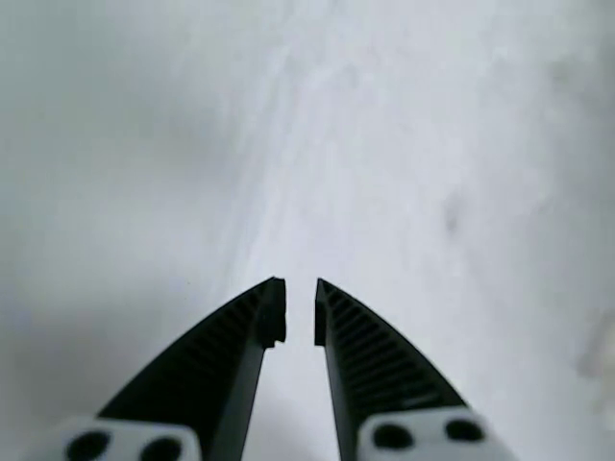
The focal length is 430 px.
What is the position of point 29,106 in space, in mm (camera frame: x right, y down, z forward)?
(-120, -53, 187)

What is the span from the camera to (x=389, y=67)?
17.9 centimetres

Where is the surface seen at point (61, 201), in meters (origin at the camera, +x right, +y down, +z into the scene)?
(-0.108, -0.013, 0.191)

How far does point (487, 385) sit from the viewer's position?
0.631ft

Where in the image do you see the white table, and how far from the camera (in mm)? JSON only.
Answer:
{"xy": [432, 144], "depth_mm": 182}

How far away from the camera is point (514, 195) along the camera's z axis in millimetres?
183

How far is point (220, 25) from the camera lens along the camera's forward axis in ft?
0.589

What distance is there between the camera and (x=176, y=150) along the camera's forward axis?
186 mm

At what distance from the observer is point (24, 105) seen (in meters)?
0.187

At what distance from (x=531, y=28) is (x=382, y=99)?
65mm

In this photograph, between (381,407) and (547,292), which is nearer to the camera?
(381,407)

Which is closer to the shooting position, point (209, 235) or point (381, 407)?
point (381, 407)

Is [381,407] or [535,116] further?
[535,116]

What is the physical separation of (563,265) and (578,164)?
4.3 cm

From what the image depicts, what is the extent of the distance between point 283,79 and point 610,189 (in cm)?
14.4

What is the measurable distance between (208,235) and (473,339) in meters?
0.125

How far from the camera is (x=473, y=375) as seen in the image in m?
0.192

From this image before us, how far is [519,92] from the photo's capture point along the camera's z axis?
0.583 ft
